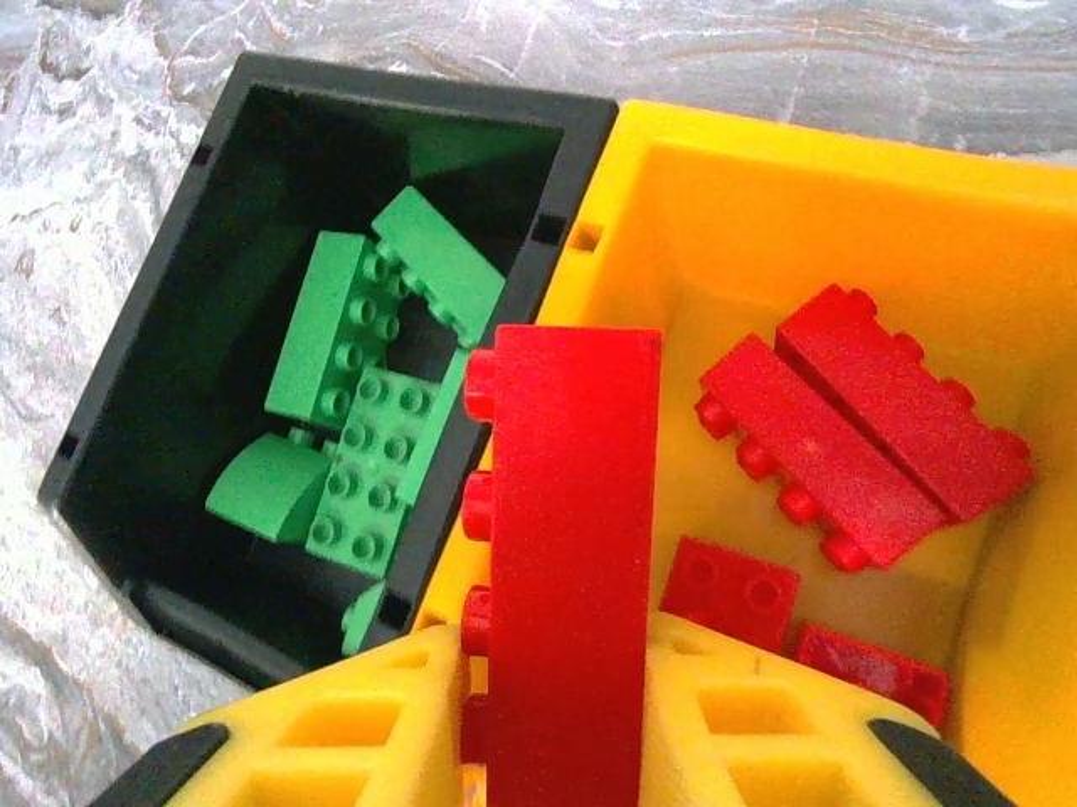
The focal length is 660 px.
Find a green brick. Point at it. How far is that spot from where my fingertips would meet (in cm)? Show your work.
Where the fingertips would meet: at (548, 652), depth ~ 9.3 cm
Green brick: at (360, 516), depth ~ 21.0 cm
Ahead = object depth - fingertip depth = 21.0 - 9.3 = 11.7 cm
Right of the fingertips ~ -5.9 cm
Down from the fingertips ~ 0.1 cm
Distance = sqrt(ahead**2 + right**2 + down**2) = sqrt(11.7**2 + (-5.9)**2 + 0.1**2) = 13.1 cm
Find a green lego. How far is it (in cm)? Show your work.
Location: (342, 328)
Edge pixels: (313, 423), (371, 240)
Size in the image = sqrt((371 - 313)**2 + (423 - 240)**2) = 192 px
Real size ~ 6.4 cm
Distance from the camera = focal length * real size / size in the image = 660 * 6.4 / 192 = 22.0 cm
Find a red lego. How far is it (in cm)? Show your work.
Location: (737, 596)
Edge pixels: (670, 573), (790, 613)
Size in the image = sqrt((790 - 670)**2 + (613 - 573)**2) = 126 px
Real size ~ 3.1 cm
Distance from the camera = focal length * real size / size in the image = 660 * 3.1 / 126 = 16.2 cm
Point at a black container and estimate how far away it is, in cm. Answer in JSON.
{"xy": [308, 147], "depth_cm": 20.7}
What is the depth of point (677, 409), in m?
0.20
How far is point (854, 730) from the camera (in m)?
0.06
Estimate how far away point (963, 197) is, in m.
0.12
